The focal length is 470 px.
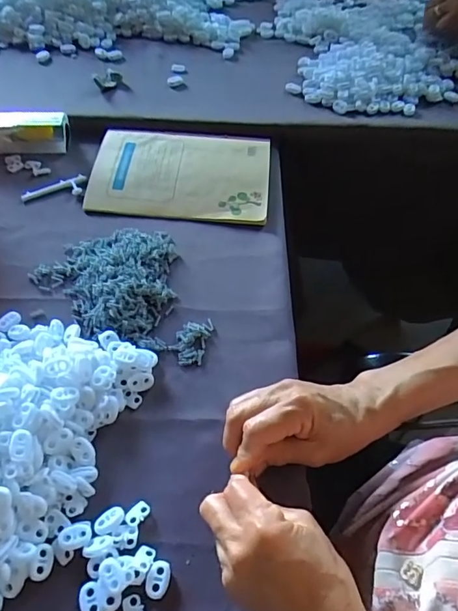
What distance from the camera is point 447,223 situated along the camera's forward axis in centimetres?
74.3

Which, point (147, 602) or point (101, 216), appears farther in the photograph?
point (101, 216)

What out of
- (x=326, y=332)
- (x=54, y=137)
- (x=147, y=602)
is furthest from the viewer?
(x=326, y=332)

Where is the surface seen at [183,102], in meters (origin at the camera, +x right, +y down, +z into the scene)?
(-0.062, -0.280, 0.646)

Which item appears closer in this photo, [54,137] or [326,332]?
[54,137]

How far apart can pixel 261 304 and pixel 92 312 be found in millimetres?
163

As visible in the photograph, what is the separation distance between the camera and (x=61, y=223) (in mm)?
522

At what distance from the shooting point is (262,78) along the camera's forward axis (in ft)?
2.21

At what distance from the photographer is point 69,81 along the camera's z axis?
65.1 centimetres

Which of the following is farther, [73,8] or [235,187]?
[73,8]

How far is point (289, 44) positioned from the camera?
75.3 cm

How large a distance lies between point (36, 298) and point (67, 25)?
51.7cm

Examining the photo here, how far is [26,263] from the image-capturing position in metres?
0.49

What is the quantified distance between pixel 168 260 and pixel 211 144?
0.644 feet

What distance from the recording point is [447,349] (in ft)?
1.24

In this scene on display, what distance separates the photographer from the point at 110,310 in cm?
43.1

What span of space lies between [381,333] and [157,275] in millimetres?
735

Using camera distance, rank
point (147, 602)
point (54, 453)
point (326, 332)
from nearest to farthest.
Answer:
1. point (147, 602)
2. point (54, 453)
3. point (326, 332)

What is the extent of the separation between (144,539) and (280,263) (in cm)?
28.4

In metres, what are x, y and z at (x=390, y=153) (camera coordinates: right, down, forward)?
(0.225, -0.211, 0.650)

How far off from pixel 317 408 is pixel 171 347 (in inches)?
6.16

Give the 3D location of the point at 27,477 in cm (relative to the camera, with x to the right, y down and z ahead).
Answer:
(-14.5, 12.4, 33.7)

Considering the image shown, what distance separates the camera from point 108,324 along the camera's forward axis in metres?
0.43
